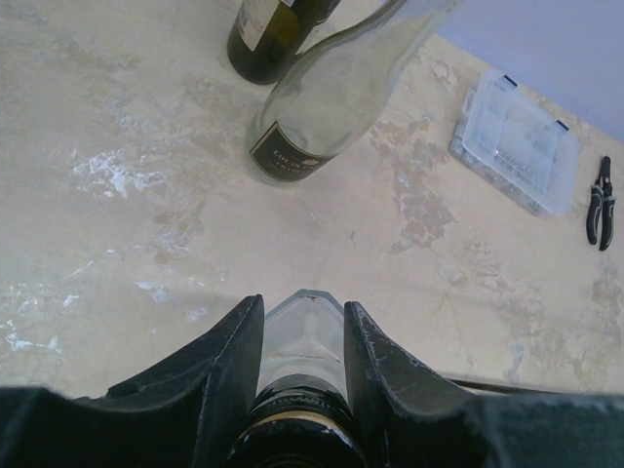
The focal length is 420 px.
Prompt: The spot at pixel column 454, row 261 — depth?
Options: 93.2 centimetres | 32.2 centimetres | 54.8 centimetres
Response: 54.8 centimetres

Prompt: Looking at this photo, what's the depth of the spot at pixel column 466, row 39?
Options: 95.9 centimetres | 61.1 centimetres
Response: 61.1 centimetres

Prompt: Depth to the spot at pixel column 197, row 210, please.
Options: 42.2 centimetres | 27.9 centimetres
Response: 42.2 centimetres

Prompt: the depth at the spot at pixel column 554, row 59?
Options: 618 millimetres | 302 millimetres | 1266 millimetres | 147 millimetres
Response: 618 millimetres

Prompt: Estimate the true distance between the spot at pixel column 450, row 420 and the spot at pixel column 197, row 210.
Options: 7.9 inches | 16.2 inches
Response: 16.2 inches

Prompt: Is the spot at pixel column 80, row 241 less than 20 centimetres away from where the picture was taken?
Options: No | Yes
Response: No

